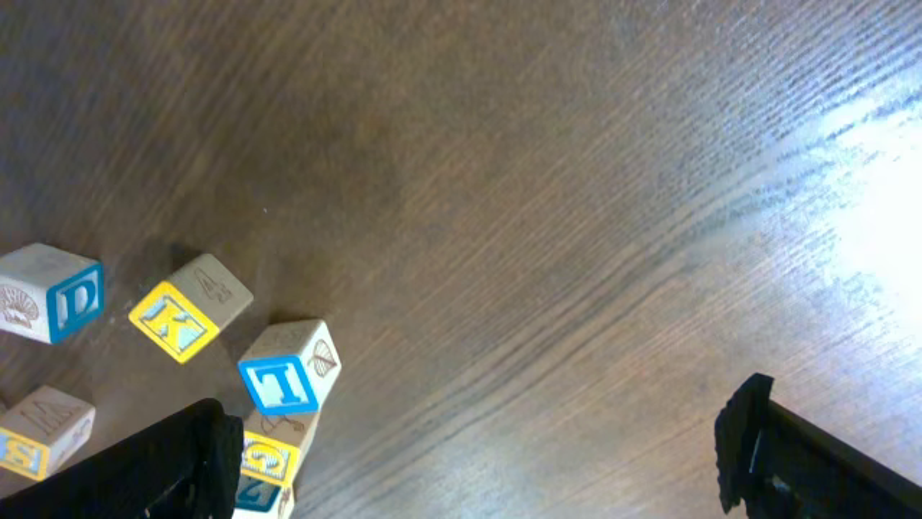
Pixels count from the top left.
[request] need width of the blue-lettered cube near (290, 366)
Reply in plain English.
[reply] I'd say 0.045 meters.
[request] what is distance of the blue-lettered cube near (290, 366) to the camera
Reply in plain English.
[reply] The blue-lettered cube near (290, 366) sits about 0.200 meters away.
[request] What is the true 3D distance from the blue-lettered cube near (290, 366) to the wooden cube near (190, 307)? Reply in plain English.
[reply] Roughly 0.047 meters.
